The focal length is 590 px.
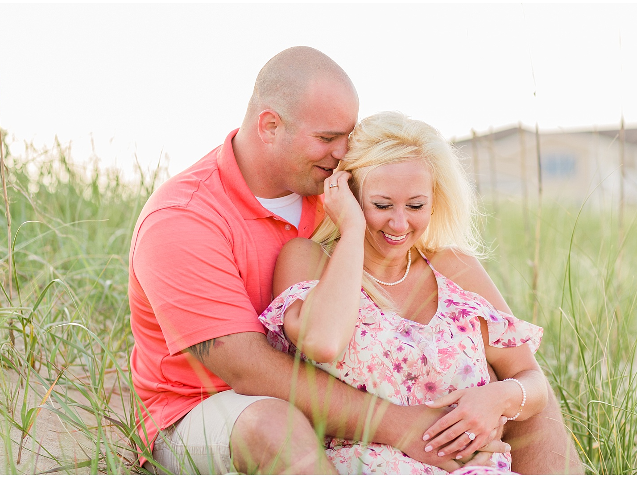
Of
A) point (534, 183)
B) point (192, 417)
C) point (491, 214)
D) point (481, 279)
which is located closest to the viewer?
point (192, 417)

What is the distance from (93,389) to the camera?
242cm

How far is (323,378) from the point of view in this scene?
213cm

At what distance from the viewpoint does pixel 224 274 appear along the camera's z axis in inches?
88.5

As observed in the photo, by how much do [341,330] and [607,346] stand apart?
134 centimetres

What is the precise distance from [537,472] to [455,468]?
1.56 feet

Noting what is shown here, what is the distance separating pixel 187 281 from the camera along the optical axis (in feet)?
7.18

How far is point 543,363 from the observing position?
332cm

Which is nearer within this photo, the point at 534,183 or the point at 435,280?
the point at 435,280

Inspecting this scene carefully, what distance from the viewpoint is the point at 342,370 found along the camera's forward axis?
7.12 ft

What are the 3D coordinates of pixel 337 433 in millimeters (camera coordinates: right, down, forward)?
(68, 698, 2121)

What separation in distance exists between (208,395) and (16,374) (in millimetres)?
1015

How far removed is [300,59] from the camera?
8.97 ft

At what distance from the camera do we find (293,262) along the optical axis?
237 centimetres

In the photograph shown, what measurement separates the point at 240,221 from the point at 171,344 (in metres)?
0.59

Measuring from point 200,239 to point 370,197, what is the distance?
694 millimetres

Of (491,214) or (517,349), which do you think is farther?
(491,214)

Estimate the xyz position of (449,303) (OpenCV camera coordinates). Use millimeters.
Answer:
(540, 266, 2422)

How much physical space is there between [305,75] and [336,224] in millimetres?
745

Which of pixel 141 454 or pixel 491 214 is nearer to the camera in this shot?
pixel 141 454

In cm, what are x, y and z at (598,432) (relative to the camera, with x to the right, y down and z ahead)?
(122, 84, 256)

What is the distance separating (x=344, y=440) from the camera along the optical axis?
2154 millimetres

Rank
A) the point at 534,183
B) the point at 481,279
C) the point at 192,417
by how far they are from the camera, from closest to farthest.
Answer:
the point at 192,417 → the point at 481,279 → the point at 534,183
